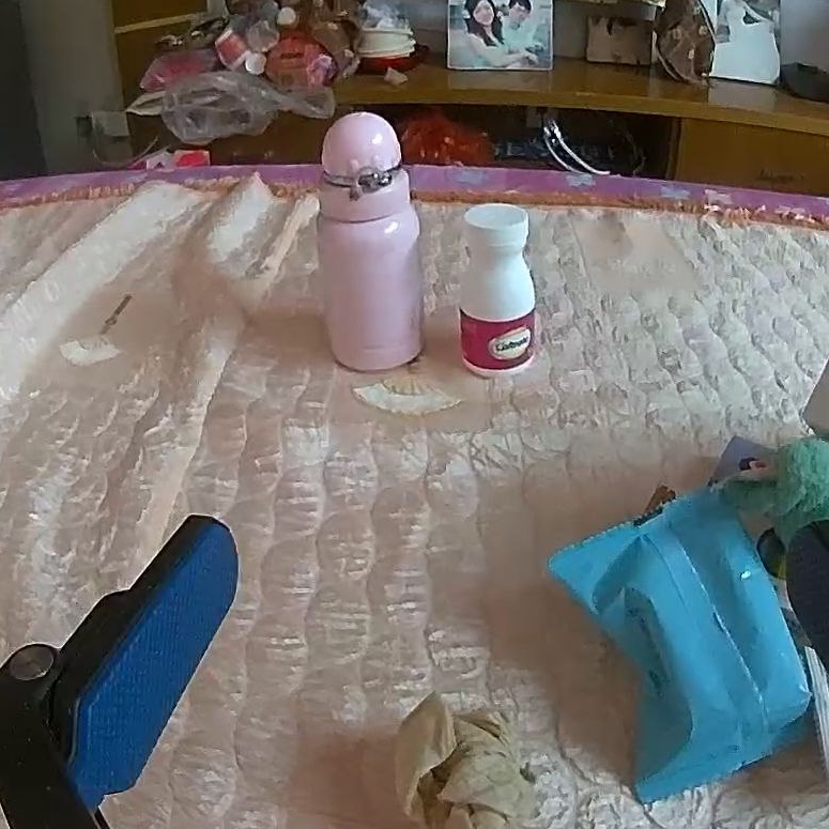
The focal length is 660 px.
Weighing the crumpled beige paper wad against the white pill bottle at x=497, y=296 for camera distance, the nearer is the crumpled beige paper wad.
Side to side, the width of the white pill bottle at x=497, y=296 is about 4.7cm.
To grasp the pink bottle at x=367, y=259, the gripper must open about 6.4cm.
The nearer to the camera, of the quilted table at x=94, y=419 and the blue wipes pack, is the blue wipes pack.
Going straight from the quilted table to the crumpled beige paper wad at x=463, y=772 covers 33.6cm.
